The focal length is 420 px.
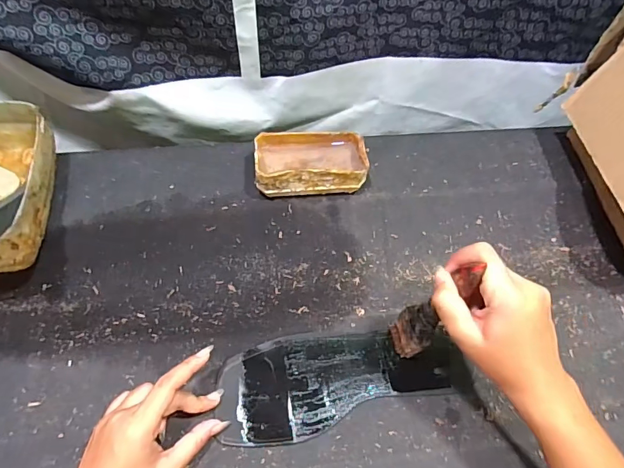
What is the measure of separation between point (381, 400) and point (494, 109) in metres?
0.627

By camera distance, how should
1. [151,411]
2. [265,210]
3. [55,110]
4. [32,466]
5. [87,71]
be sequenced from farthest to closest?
[55,110]
[87,71]
[265,210]
[32,466]
[151,411]

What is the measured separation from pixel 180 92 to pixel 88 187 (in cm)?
24.9

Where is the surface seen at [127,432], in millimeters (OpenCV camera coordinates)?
(-132, 142, 304)

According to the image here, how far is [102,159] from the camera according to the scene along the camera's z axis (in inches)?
19.91

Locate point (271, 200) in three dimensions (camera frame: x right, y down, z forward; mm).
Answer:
(-47, -39, 491)

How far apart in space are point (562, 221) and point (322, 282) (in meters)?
0.316

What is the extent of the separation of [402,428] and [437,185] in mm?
282

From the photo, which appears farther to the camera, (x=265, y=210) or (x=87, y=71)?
(x=87, y=71)

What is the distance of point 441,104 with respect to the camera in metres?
0.807

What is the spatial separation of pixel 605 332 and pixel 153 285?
1.566 ft

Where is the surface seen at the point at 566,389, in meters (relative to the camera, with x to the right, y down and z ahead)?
(0.171, 0.105, 0.286)

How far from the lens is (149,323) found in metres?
0.430

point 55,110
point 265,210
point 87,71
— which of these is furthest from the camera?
point 55,110

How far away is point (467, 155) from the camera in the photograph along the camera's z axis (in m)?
0.550

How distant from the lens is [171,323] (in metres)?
0.428

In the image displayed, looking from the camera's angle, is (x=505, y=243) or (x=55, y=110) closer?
(x=505, y=243)

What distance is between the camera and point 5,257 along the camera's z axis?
1.257 feet

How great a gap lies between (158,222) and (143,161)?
91mm

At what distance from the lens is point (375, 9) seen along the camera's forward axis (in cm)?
62.4

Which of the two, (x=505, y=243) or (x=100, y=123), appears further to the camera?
(x=100, y=123)

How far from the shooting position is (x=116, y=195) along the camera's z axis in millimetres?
480

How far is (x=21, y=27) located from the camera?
0.549 metres
